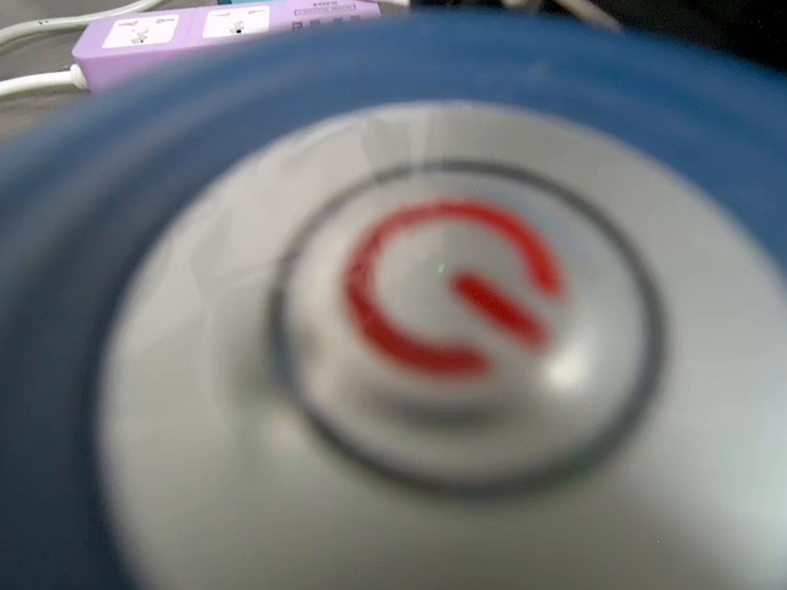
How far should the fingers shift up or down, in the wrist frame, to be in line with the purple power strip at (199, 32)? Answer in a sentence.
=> In the gripper's frame, the purple power strip at (199, 32) sits relative to its pointing line, up or down, at 0.087 meters up.
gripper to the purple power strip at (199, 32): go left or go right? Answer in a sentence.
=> In this image, the purple power strip at (199, 32) sits on the gripper's left.
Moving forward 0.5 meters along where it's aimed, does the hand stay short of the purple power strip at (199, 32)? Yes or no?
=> no
